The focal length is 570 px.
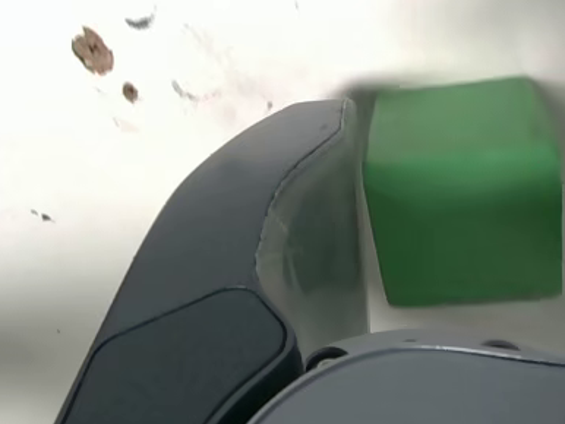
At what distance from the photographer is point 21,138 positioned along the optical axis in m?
0.183

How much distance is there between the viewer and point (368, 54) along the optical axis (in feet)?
0.472

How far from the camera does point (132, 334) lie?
0.075 meters

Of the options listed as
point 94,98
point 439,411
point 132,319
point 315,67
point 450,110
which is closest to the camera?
point 439,411

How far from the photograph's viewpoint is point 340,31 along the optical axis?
0.142 metres

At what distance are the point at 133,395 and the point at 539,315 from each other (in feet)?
0.482

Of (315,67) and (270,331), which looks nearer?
(270,331)

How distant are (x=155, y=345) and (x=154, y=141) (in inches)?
4.29

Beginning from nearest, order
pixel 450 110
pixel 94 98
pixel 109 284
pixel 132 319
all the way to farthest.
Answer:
pixel 132 319
pixel 450 110
pixel 94 98
pixel 109 284

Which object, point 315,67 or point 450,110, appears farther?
point 315,67

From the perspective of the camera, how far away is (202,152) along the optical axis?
172 mm

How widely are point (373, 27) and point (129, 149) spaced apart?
0.083 m

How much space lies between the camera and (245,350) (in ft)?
0.228

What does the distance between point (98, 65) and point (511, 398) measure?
143 millimetres

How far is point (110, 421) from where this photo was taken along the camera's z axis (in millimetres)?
66

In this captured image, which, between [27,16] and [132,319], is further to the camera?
[27,16]

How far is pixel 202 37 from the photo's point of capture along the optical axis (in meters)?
0.151

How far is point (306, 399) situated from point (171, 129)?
0.400 feet

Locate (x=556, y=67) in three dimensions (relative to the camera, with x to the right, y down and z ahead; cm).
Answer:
(6.9, -3.6, 13.4)

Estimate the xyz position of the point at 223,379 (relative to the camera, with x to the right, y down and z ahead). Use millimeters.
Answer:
(-6, 19, 67)

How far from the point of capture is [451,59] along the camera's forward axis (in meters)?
0.139

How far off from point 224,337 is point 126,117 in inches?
4.50

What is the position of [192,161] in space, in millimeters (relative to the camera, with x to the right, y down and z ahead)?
(-26, -15, 174)
